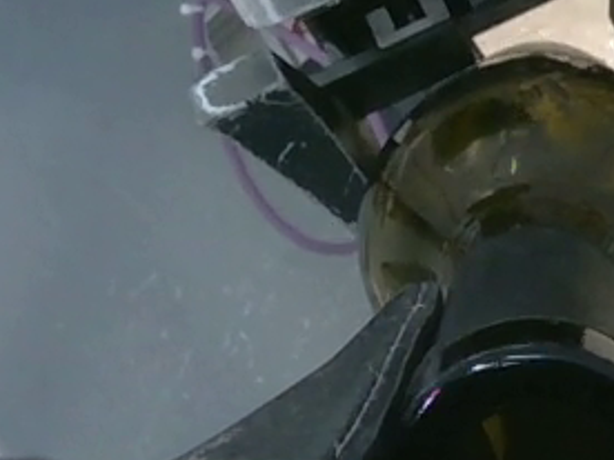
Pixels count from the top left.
Measured from the camera, the spot at pixel [361, 174] is 10 inches away.
Along the camera's viewing axis, the spot at pixel [225, 401] is 27 inches out.
In the real scene, the spot at pixel [12, 45] and the spot at pixel [390, 101] are separated by 22 inches, point to point.
